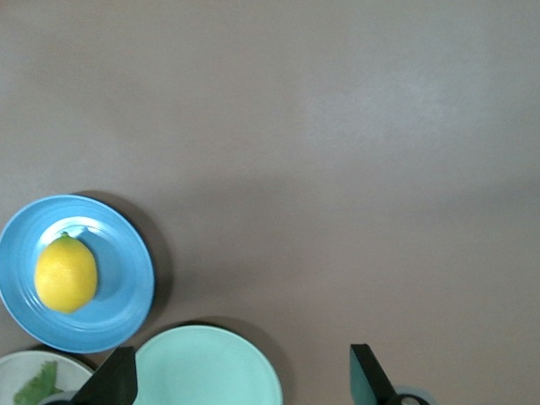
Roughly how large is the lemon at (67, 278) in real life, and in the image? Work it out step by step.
Real span ≈ 7.4 cm
Edges: (41, 252), (89, 300)
Span in the image = √((89 - 41)² + (300 - 252)²) = 68 px
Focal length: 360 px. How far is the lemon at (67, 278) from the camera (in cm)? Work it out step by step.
Depth = focal length × real span / span in the image = 360 × 7.4 / 68 = 39.2 cm
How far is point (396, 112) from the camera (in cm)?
40.1
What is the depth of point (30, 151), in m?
0.434
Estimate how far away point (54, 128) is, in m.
0.427
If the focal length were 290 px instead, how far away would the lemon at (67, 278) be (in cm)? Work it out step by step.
Depth = focal length × real span / span in the image = 290 × 7.4 / 68 = 31.6 cm
